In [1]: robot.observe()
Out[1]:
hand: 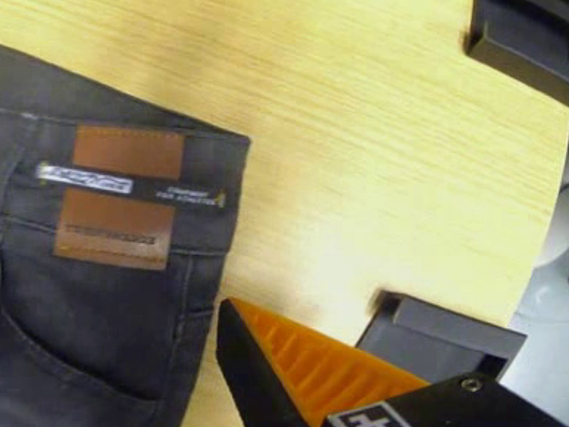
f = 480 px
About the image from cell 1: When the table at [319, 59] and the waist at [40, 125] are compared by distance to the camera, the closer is the waist.
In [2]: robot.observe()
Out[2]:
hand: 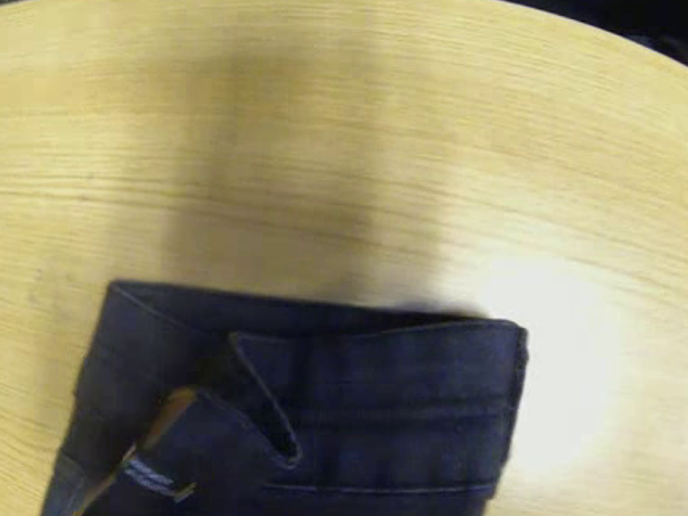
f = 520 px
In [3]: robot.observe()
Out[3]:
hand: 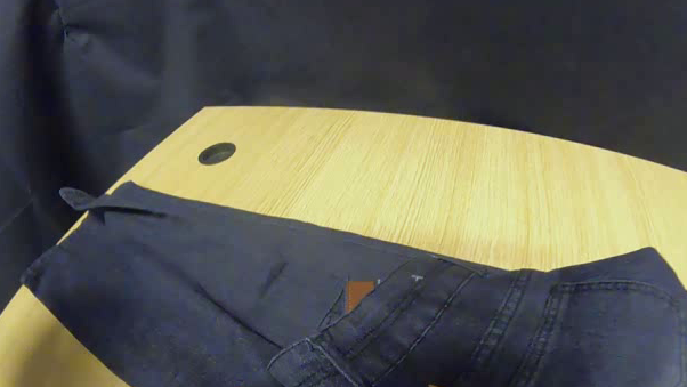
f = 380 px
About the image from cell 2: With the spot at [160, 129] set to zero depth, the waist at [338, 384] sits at -1.4 inches.
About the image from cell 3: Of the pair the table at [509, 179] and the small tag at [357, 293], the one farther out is the table.
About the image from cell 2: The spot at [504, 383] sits 6.8 inches from the camera.
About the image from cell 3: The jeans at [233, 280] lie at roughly 11.6 inches from the camera.
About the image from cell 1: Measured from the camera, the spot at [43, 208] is 6.6 inches away.
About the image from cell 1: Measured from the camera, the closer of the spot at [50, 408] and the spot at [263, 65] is the spot at [50, 408].
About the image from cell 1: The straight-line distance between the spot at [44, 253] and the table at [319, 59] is 6.3 inches.
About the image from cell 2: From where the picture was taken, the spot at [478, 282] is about 7.8 inches away.
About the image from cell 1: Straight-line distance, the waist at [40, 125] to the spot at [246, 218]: 3.9 inches.
